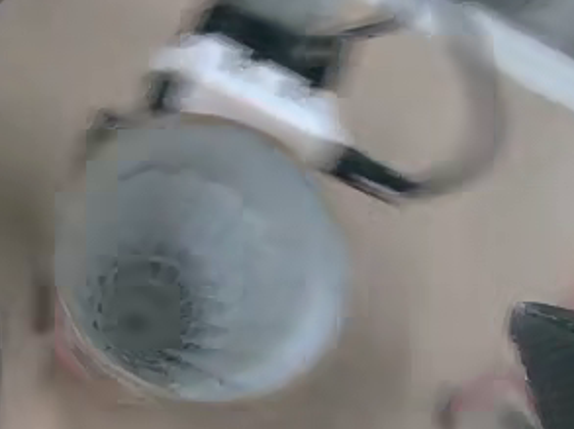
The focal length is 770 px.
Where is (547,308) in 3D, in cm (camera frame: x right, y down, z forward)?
(3.3, 1.2, 10.2)

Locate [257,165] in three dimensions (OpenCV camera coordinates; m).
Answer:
(-0.010, -0.017, 0.261)

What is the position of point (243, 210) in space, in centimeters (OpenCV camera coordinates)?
(-1.5, -0.1, 26.6)

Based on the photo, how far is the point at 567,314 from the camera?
0.10 meters

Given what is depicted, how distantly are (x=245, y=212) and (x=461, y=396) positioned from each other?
0.15 metres

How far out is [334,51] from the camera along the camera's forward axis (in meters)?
0.31

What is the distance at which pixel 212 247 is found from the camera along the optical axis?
272 mm

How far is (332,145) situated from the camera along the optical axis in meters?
0.27

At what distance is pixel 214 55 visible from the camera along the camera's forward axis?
0.892 feet

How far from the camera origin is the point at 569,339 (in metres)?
0.09

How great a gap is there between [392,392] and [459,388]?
0.04 meters

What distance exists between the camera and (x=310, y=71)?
0.29 meters

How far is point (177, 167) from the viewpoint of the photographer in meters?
0.26

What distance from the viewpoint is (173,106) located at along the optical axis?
0.26 metres
